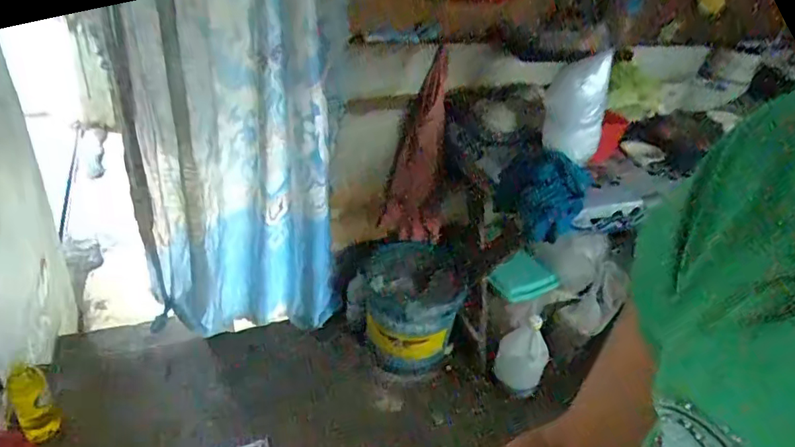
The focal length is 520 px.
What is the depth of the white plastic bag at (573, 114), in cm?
114.9
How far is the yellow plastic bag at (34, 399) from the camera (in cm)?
139.9
